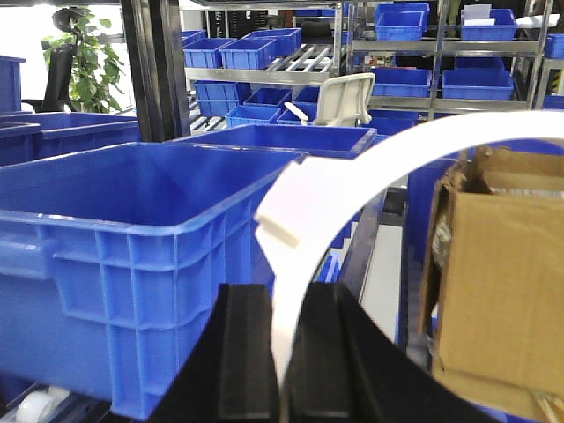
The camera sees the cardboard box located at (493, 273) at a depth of 35.5 centimeters.
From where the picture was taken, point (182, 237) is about 31.5 centimeters away.
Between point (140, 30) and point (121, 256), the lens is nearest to point (121, 256).
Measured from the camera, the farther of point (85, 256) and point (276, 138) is point (276, 138).
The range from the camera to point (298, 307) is 10.2 centimeters.
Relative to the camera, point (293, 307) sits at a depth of 10.2 centimeters.
